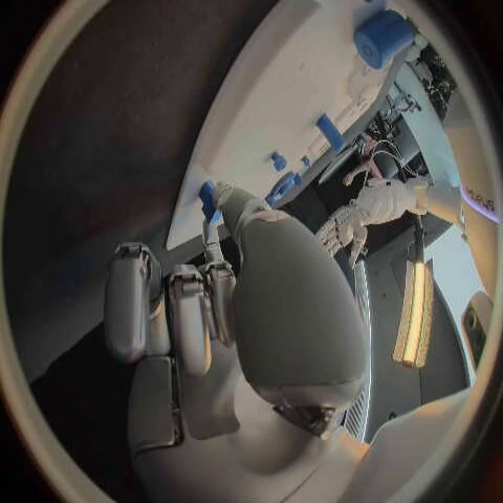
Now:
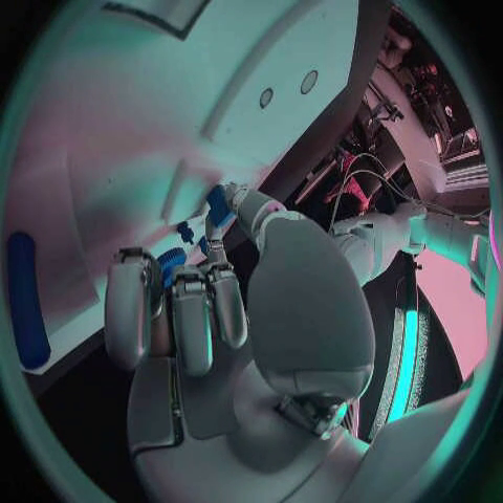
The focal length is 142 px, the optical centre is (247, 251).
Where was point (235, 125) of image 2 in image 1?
[343, 120]
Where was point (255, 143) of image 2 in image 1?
[340, 127]
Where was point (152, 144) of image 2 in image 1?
[331, 118]
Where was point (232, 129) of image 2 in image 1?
[342, 121]
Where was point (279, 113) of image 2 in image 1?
[351, 117]
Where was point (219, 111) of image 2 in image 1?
[342, 115]
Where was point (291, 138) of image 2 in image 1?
[348, 127]
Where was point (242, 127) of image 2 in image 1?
[343, 121]
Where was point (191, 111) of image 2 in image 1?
[339, 113]
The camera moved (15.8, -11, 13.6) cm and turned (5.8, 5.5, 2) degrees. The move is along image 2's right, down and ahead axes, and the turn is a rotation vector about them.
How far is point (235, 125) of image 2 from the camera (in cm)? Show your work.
In image 1: (343, 120)
Lens distortion: too large to triangulate
Depth by eye: about 8.1 cm
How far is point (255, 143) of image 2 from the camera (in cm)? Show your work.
In image 1: (340, 127)
Lens distortion: too large to triangulate
Depth by eye: about 11.6 cm
